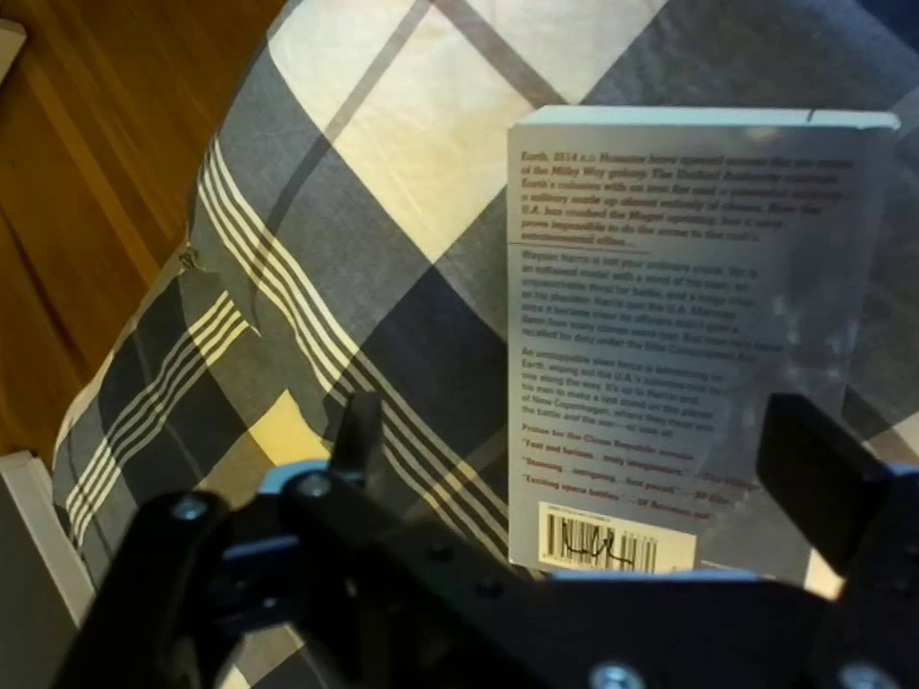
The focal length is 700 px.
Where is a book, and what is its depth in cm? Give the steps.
Pixel: (695, 211)
Edge pixels: (508, 337), (852, 347)
Span in the image = √((852 - 508)² + (347 - 337)²) = 344 px
Actual span ≈ 10.6 cm
Depth = focal length · actual span / span in the image = 700 · 10.6 / 344 = 21.6 cm
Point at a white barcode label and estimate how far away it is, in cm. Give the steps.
Pixel: (589, 542)
Edge pixels: (539, 531), (693, 563)
Span in the image = √((693 - 539)² + (563 - 531)²) = 157 px
Actual span ≈ 5.7 cm
Depth = focal length · actual span / span in the image = 700 · 5.7 / 157 = 25.4 cm
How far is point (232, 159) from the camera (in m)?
0.364
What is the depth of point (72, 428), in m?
0.698
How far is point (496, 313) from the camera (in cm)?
28.4
